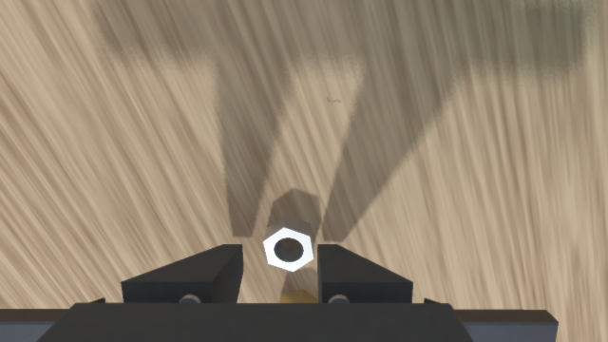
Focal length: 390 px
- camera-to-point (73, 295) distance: 6 inches
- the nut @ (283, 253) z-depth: 6 inches
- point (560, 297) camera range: 6 inches
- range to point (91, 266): 6 inches
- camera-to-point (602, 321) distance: 6 inches
